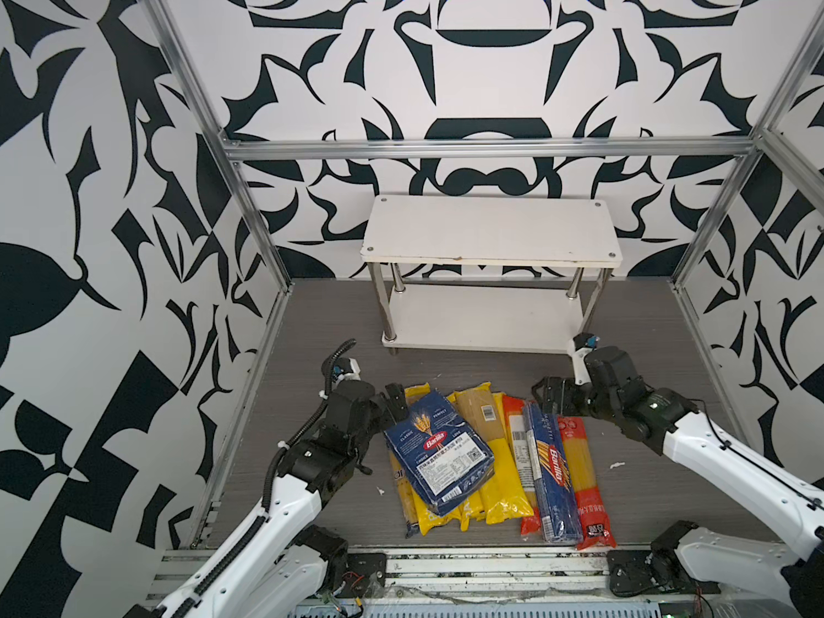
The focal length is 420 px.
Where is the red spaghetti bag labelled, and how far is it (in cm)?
(519, 412), 91.8 cm
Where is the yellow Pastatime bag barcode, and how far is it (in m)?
(507, 497), 0.778 m
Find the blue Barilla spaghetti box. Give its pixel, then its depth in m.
(555, 481), 0.804 m
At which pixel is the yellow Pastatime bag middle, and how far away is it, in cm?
(475, 507), 79.0 cm
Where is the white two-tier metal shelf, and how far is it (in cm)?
(511, 274), 126.9 cm
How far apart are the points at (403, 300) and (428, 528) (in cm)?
57.4
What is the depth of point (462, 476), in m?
0.751
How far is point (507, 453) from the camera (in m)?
0.848
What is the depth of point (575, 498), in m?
0.804
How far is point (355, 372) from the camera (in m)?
0.731
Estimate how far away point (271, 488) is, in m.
0.518
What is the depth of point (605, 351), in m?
0.636
